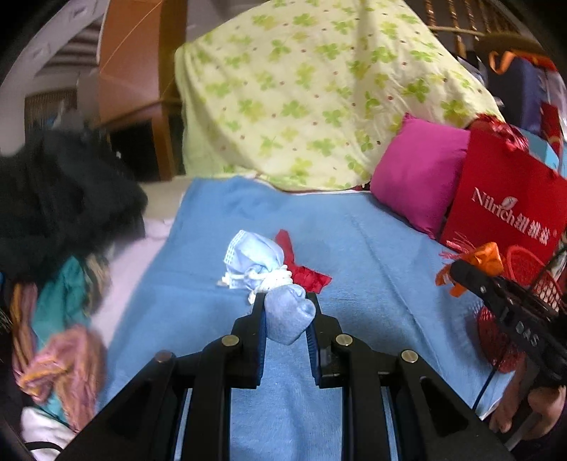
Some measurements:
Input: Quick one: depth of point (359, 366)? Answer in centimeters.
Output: 6.3 cm
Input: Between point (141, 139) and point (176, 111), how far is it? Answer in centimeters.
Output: 22.1 cm
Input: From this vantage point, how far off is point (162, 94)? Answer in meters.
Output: 0.693 m
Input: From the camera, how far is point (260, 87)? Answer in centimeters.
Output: 83.5 cm
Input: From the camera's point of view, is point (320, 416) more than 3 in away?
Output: yes
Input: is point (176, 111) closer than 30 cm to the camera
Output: no
